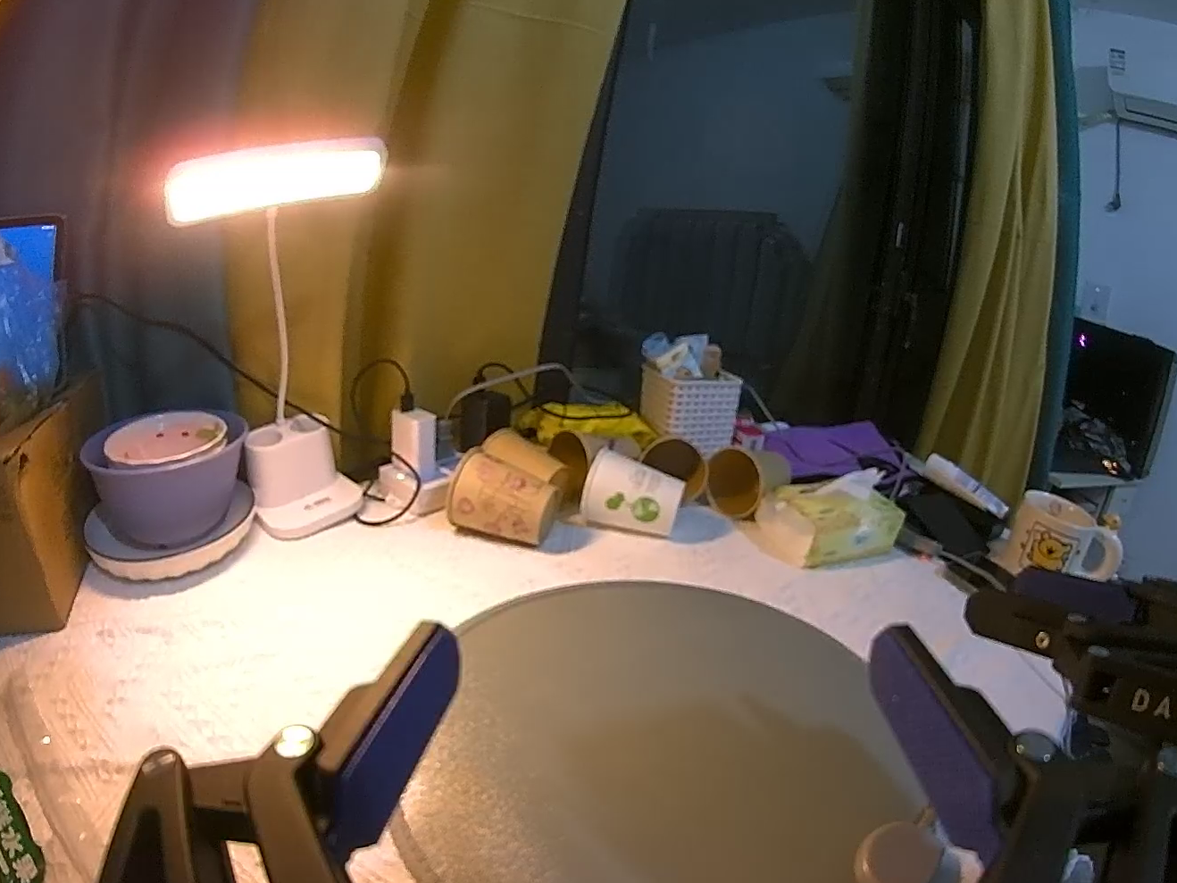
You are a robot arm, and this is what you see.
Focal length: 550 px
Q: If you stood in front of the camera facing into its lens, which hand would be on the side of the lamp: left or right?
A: right
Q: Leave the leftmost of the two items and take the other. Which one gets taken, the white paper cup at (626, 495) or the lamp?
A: the white paper cup
